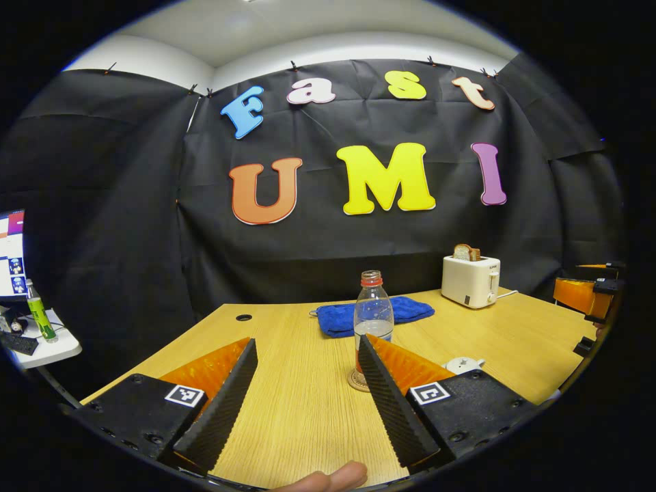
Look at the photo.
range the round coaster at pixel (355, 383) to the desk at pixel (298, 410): 10.7 cm.
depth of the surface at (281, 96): 75.9 cm.
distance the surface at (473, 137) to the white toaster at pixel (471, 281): 68.3 cm.
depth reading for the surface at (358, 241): 71.6 cm.
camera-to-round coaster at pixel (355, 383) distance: 29.0 cm.
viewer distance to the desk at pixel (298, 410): 23.0 cm.
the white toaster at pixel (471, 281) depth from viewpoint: 53.0 cm.
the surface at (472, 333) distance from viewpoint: 39.8 cm.
